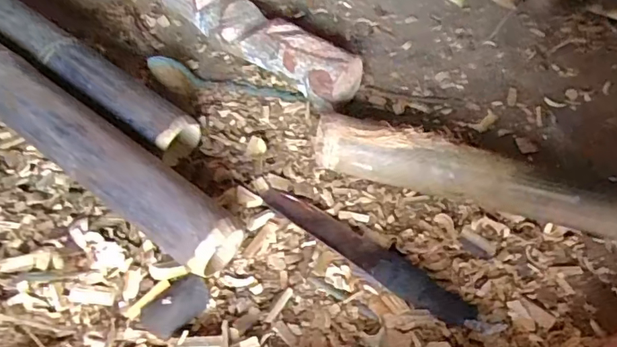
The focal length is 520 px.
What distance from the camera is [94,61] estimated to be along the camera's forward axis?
613 millimetres

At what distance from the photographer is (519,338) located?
50.3cm

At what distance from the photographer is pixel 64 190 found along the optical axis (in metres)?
0.597

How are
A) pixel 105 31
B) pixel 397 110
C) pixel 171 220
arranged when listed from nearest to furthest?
1. pixel 171 220
2. pixel 397 110
3. pixel 105 31

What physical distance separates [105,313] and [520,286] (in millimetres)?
422

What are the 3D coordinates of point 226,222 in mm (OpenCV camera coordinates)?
(-78, 47, 501)

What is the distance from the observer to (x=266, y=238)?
0.565 meters

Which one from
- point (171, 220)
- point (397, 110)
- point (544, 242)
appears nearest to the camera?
point (171, 220)

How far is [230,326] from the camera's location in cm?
50.4

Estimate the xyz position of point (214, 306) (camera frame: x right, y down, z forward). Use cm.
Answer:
(-9.3, 13.3, 52.0)

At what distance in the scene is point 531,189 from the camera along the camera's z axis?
0.537 metres

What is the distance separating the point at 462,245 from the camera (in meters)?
0.567

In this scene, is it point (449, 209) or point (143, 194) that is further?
point (449, 209)

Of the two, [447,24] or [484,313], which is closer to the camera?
[484,313]

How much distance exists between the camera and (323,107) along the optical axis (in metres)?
0.649

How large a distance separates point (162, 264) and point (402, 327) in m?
0.250

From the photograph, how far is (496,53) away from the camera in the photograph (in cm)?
74.9

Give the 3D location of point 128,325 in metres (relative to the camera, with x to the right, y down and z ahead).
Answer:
(-0.173, 0.146, 0.506)

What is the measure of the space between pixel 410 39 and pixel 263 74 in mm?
230

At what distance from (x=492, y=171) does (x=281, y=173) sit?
0.238 meters

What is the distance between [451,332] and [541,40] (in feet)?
1.617

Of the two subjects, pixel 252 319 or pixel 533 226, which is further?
pixel 533 226

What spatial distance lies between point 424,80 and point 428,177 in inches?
8.03
